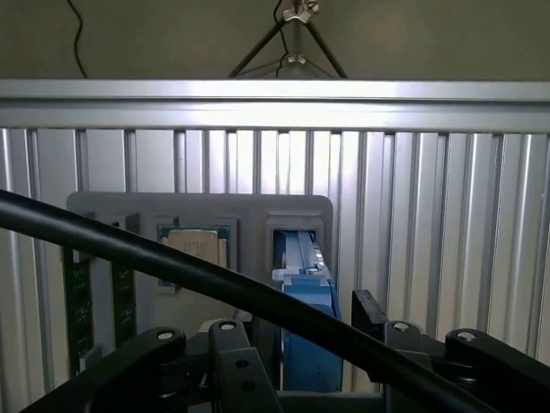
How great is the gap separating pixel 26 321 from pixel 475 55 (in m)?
1.316

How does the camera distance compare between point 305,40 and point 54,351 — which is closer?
point 54,351

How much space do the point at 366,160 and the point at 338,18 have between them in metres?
1.035

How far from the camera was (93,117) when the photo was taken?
10.81 inches

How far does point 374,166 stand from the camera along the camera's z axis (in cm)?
26.8

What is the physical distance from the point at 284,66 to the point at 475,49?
0.631 metres

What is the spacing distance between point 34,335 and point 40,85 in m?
0.204

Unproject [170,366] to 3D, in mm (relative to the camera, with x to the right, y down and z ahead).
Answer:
(-28, 42, 93)

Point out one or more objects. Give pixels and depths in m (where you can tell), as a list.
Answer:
- black cable (172, 256)
- disk (308, 369): 0.108 m

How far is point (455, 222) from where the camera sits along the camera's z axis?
10.59 inches

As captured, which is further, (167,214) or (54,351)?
(54,351)

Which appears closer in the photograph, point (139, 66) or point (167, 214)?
point (167, 214)

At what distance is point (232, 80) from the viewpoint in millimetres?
267

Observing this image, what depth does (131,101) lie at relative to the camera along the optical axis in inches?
10.73

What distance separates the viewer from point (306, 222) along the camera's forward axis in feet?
0.767

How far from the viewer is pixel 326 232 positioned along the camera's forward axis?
10.61 inches

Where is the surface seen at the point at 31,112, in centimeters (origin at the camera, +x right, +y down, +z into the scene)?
(-19.2, -7.3, 27.7)

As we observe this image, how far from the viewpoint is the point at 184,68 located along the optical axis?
3.646 feet
